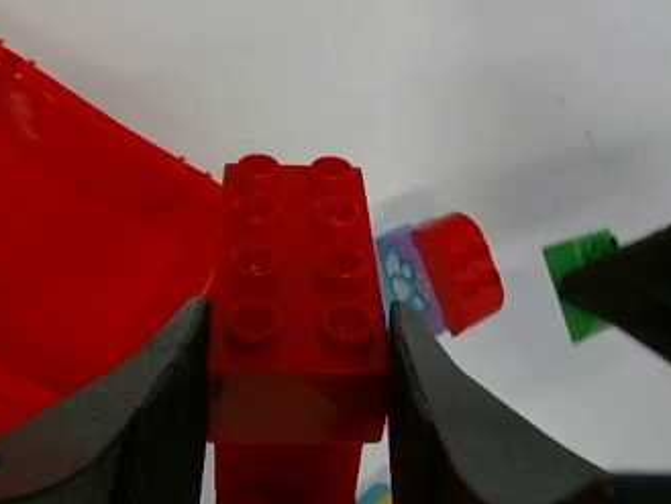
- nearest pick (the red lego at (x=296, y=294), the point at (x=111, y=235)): red lego at (x=296, y=294)
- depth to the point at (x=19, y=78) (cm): 31.4
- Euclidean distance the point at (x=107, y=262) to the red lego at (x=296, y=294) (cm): 27.9
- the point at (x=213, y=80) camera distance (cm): 44.9
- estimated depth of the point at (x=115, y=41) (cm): 42.2
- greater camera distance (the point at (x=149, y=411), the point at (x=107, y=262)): point at (x=107, y=262)
